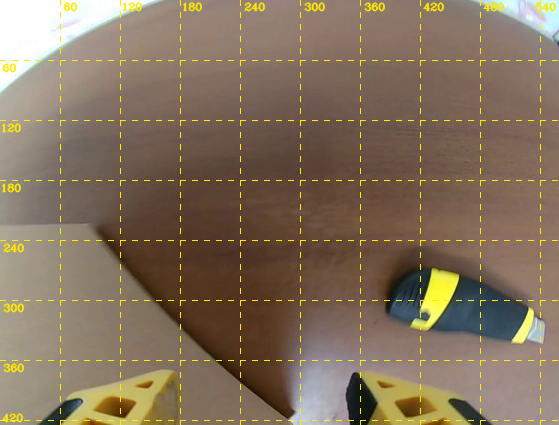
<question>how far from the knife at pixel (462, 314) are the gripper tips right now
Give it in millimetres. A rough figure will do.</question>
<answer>About 141 millimeters from the knife at pixel (462, 314).</answer>
